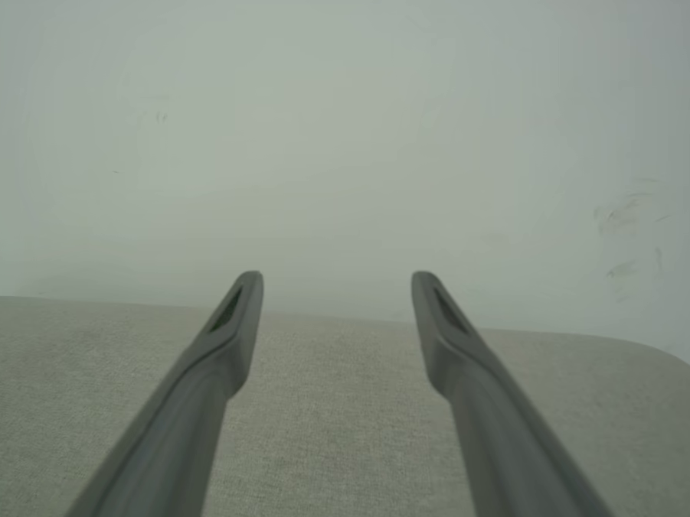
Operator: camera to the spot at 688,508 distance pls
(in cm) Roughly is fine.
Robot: 24 centimetres.
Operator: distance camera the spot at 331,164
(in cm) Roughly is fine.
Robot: 59 centimetres.
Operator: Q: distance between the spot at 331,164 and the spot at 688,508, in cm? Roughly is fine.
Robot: 54 centimetres.
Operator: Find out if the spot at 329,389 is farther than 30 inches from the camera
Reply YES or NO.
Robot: NO.
